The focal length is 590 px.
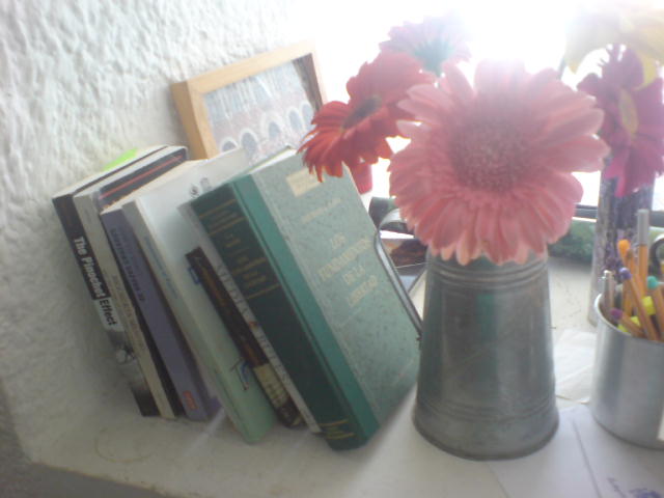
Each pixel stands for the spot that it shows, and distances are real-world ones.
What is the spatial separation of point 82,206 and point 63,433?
228mm

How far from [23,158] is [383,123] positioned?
1.10ft

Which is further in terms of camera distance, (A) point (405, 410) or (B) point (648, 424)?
(A) point (405, 410)

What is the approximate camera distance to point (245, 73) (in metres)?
0.79

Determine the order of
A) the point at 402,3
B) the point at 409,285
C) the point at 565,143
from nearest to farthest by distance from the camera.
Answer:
the point at 565,143, the point at 409,285, the point at 402,3

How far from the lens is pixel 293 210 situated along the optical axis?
19.4 inches

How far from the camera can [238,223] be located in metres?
0.46

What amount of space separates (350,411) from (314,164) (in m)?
0.22

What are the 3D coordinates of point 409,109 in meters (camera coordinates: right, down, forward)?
(0.04, -0.08, 0.33)

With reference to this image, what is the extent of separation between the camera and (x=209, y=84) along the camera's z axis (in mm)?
719

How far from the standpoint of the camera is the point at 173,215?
50cm

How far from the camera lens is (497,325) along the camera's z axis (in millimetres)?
426

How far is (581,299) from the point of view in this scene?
0.69 m

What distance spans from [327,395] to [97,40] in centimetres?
42

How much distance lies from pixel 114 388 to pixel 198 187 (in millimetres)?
239

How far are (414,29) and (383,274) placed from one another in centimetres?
24

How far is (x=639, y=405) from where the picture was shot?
1.48ft

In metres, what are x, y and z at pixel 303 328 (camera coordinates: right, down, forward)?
(-0.02, 0.06, 0.47)

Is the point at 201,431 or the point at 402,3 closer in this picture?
the point at 201,431

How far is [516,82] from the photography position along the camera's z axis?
33cm

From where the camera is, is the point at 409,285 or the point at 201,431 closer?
the point at 201,431

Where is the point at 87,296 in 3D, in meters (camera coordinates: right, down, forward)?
(-0.24, 0.05, 0.58)

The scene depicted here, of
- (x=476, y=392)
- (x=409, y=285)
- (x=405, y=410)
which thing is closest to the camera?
(x=476, y=392)
